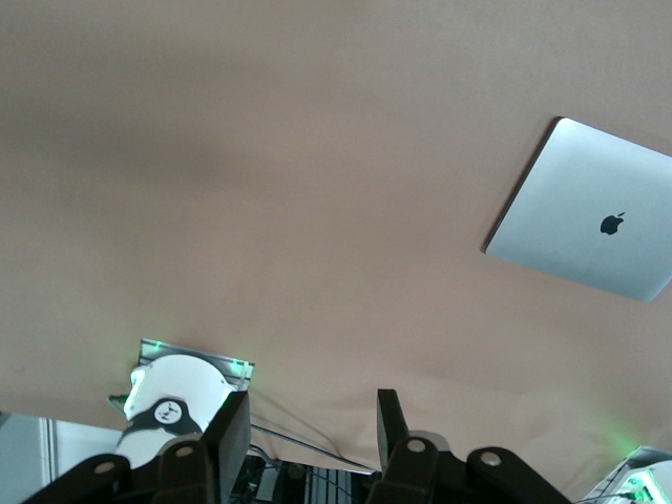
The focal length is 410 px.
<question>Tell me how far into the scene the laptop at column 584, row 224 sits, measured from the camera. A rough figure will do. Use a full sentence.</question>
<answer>The distance from the camera to the laptop at column 584, row 224 is 58cm.</answer>
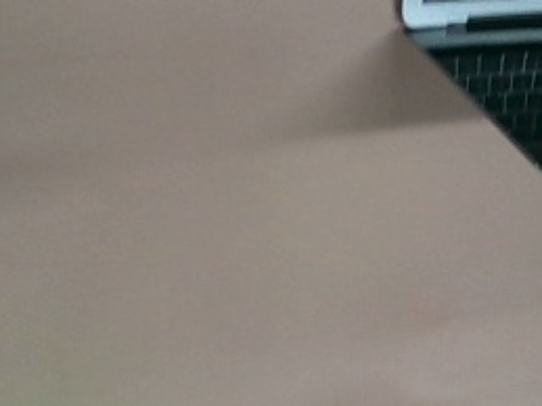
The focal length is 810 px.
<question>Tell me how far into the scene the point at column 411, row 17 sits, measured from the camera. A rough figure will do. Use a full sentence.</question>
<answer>The distance from the camera to the point at column 411, row 17 is 54cm.</answer>
